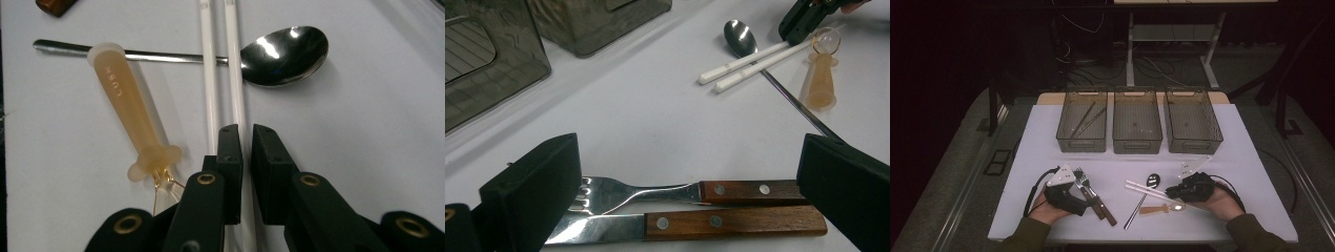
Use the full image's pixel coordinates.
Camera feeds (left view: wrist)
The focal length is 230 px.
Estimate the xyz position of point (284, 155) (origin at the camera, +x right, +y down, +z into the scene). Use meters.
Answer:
(0.020, 0.009, 0.074)

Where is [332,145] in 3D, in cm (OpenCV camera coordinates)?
(5.4, 1.0, 11.2)

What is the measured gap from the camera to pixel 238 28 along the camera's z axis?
145 millimetres

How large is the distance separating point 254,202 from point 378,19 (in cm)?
13.4

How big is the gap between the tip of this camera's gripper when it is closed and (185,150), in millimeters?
29

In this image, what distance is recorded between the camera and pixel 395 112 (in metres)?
0.115

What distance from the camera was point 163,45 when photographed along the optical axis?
5.75 inches

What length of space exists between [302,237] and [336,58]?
0.351 feet

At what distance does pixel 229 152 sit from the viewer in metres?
0.078

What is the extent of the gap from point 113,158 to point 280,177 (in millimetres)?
91

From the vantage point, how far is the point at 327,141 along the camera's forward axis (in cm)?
11.3

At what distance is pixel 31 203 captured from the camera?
116mm

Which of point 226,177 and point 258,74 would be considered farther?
point 258,74

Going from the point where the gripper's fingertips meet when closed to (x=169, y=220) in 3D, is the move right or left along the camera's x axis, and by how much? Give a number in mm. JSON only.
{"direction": "left", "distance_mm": 23}

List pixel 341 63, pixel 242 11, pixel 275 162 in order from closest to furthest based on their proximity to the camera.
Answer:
pixel 275 162 → pixel 341 63 → pixel 242 11

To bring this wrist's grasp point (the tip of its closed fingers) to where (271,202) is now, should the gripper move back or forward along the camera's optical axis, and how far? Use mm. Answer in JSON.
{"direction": "back", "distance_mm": 40}

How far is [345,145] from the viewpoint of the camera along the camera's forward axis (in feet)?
0.365

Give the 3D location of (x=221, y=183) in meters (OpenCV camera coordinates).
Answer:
(0.000, 0.017, 0.066)

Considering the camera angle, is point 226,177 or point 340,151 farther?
point 340,151

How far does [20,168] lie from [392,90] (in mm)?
204

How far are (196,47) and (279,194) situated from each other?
10.5cm

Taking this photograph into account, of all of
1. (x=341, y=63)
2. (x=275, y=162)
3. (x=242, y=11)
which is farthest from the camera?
(x=242, y=11)

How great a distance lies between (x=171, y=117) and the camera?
0.414ft

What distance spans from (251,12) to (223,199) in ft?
0.426

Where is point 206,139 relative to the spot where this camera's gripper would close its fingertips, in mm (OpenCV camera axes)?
(-17, 1, 7)

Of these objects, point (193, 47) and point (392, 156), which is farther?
point (193, 47)

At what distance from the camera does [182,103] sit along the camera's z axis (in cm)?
12.9
